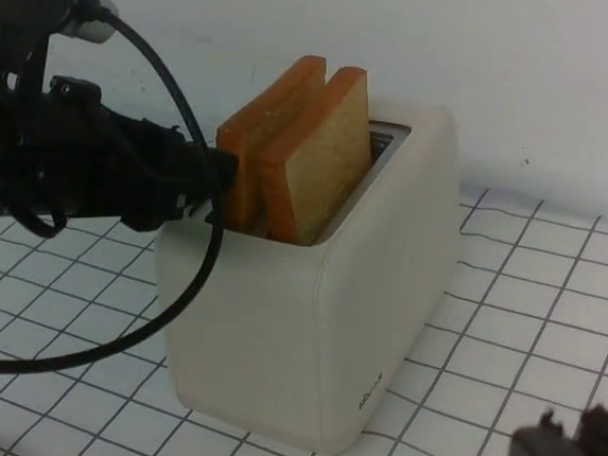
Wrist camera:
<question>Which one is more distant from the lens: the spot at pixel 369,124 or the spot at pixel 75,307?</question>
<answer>the spot at pixel 75,307</answer>
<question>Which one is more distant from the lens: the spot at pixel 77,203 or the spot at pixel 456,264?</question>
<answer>the spot at pixel 456,264</answer>
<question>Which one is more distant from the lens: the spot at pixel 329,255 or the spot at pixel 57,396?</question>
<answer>the spot at pixel 57,396</answer>
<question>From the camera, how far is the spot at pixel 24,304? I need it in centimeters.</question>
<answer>approximately 80.4 cm</answer>
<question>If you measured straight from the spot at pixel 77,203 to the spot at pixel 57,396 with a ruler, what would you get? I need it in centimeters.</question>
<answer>approximately 28.2 cm</answer>
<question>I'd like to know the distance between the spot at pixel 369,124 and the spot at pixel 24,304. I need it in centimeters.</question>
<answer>approximately 34.4 cm</answer>
